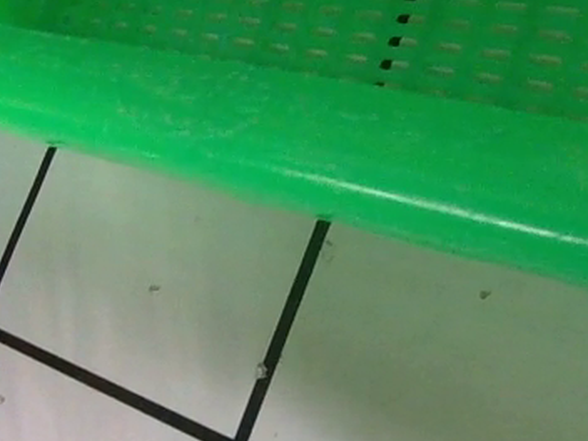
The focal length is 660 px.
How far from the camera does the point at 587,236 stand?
0.194ft

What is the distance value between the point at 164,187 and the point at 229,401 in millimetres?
67

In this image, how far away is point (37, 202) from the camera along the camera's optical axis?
21.1cm

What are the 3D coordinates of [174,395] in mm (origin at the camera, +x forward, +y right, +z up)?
(174, -32, -47)

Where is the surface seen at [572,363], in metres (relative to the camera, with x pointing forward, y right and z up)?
(0.146, 0.060, -0.031)

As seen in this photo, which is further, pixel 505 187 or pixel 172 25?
pixel 172 25

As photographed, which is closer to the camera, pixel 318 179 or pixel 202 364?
pixel 318 179

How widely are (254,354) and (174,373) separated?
0.079ft

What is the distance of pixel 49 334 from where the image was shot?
0.19 metres

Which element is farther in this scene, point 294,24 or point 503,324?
point 294,24

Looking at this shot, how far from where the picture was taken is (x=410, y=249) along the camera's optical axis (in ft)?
0.54

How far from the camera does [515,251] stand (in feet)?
0.21

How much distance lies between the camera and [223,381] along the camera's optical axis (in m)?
0.17

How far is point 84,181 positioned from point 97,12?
0.06 m

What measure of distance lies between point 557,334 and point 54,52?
0.388ft

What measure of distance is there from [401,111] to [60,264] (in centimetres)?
15.6

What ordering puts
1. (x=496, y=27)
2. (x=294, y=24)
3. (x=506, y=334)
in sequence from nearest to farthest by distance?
(x=506, y=334), (x=496, y=27), (x=294, y=24)

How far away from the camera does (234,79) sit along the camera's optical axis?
0.08m

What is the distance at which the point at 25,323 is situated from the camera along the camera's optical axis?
197 mm

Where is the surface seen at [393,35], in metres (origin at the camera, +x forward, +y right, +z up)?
(0.183, 0.026, 0.049)

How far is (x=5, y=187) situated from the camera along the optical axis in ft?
0.71

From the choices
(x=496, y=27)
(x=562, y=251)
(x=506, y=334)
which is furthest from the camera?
(x=496, y=27)
